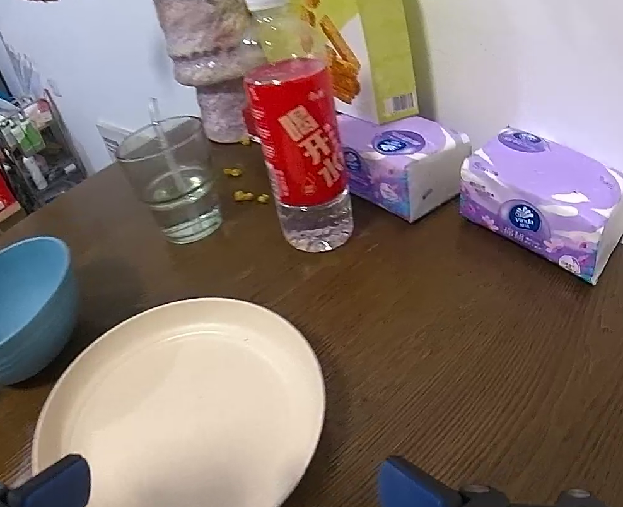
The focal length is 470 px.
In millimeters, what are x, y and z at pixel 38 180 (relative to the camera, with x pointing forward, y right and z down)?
(1811, -1172, -375)

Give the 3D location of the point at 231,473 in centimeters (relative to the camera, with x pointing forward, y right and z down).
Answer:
(25.1, -4.6, 12.9)

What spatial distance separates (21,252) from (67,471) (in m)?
0.359

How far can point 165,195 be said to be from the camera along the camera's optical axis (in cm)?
41.2

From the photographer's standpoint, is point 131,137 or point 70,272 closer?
point 70,272

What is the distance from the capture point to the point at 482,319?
0.325m

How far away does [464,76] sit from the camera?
43.0 cm

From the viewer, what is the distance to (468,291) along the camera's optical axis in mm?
349

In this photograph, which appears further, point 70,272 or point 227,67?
point 227,67

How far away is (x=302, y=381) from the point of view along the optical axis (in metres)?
0.280

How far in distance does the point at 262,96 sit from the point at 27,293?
0.927 ft

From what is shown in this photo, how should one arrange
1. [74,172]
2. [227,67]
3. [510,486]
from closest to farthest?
1. [510,486]
2. [227,67]
3. [74,172]

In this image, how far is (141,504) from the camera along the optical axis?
240mm

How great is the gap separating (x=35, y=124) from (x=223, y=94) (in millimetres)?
1489

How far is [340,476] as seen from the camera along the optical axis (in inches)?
9.75

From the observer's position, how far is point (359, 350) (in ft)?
1.045

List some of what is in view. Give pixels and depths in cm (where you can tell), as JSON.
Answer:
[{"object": "water glass", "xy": [178, 191]}, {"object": "plate", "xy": [185, 387], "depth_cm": 30.7}, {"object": "red-labelled bottle", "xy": [304, 153], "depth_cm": 34.7}, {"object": "yellow-green bag", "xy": [367, 33], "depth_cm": 38.8}, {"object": "flower vase", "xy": [210, 46], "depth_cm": 52.8}]

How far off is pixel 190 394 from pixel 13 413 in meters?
0.164
